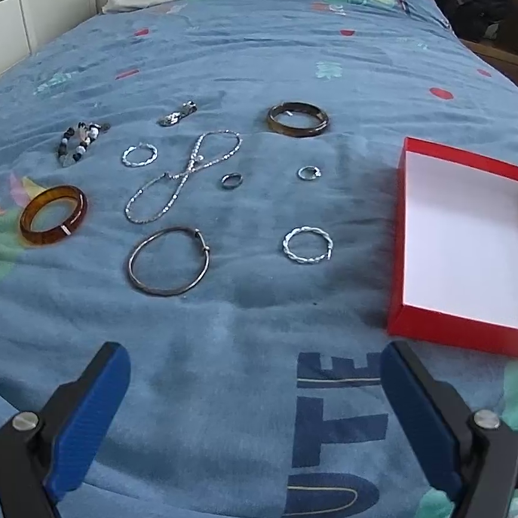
Input: Planning a pinch grasp: is the silver charm at column 307, row 229 narrower than the 0.03 metres finger gap? Return JSON.
Output: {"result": false}
Input: So how far is the blue patterned bedspread at column 254, row 480 from the silver charm at column 307, row 229? Measure in meters. Return JSON.
Output: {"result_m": 0.195}
